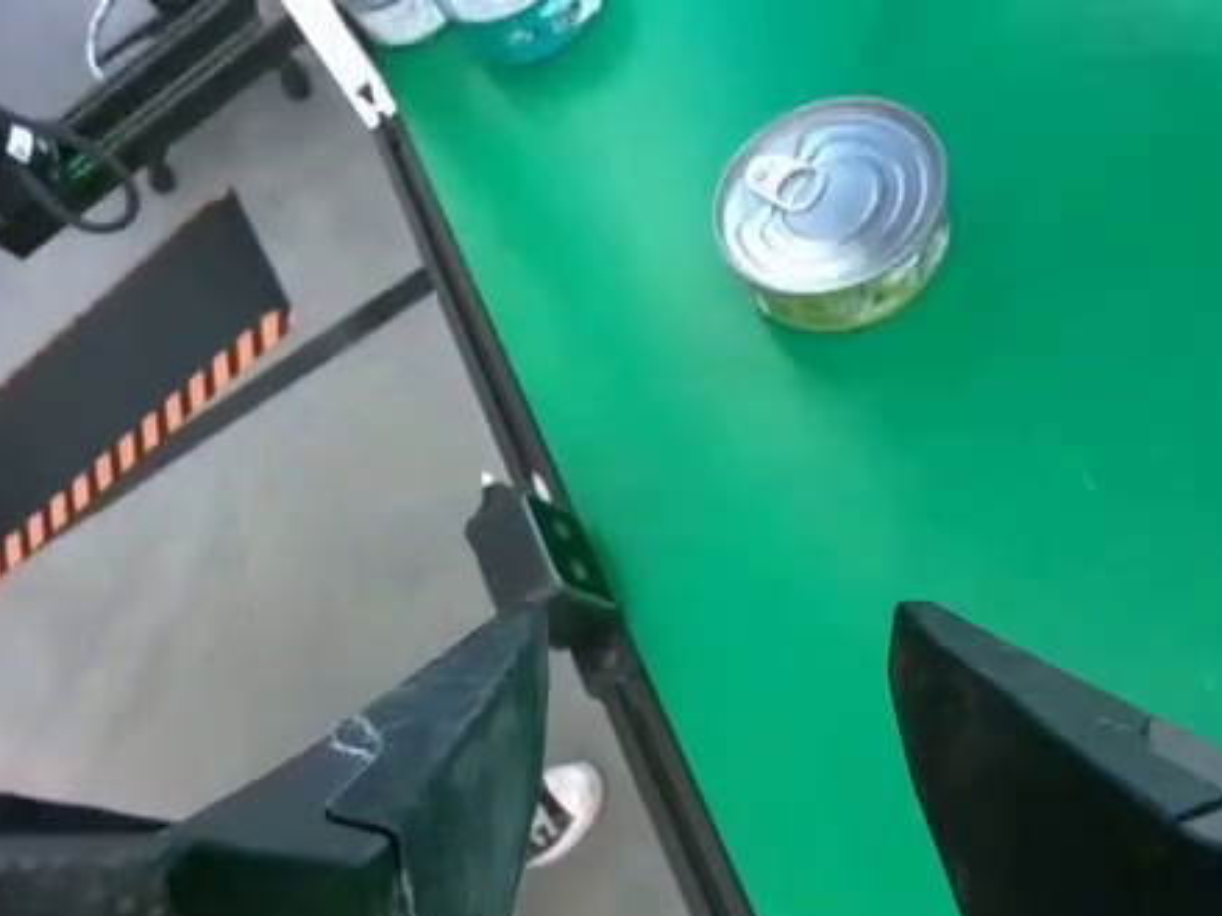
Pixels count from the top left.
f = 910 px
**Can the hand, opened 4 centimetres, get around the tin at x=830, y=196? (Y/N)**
N.

